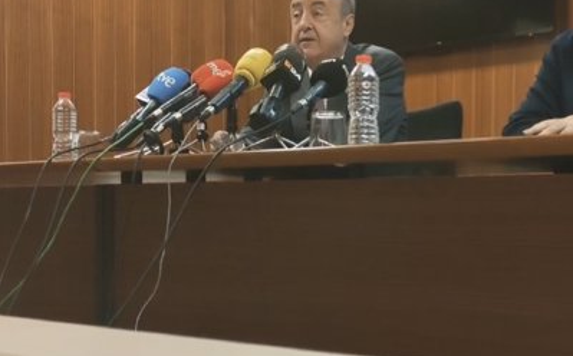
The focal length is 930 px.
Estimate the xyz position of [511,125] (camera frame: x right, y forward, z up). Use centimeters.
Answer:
(52, 213, 12)

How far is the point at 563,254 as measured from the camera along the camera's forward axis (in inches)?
48.6

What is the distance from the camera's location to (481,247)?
1322mm

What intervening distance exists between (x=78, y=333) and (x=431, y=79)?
413cm

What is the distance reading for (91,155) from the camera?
6.13 feet

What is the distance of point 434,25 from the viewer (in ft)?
14.3

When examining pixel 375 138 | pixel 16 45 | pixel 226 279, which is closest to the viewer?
pixel 226 279

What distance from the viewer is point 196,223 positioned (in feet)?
5.56

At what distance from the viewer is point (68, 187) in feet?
6.26

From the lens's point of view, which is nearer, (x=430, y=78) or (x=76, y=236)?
(x=76, y=236)

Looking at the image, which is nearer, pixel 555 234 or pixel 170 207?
pixel 555 234

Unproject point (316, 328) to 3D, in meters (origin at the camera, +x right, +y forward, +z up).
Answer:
(0.05, 1.50, -0.24)

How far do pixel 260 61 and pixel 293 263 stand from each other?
1.80 feet

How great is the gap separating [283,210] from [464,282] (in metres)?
0.36

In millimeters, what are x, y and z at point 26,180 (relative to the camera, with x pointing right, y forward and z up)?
(-556, 2052, -4)

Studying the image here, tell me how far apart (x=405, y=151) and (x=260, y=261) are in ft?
1.24

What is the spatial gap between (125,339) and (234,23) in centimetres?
455

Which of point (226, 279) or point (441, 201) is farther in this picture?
point (226, 279)

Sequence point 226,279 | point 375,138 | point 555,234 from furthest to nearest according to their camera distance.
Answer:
point 375,138 > point 226,279 > point 555,234

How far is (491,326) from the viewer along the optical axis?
1310 mm

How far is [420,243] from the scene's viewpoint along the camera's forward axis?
4.57 ft

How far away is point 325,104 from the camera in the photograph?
2.42 metres

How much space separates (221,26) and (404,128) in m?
2.60
